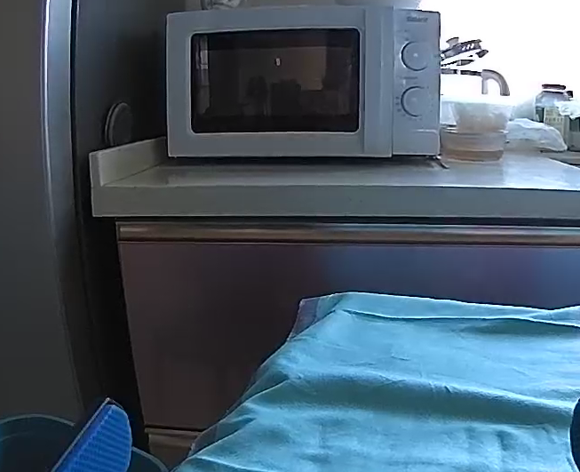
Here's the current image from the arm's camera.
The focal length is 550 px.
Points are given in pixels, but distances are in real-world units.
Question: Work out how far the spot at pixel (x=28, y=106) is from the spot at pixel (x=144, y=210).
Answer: About 8.0 inches.

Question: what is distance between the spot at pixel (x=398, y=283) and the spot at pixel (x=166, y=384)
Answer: About 14.2 inches apart.

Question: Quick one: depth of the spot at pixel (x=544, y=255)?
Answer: About 26.2 inches.

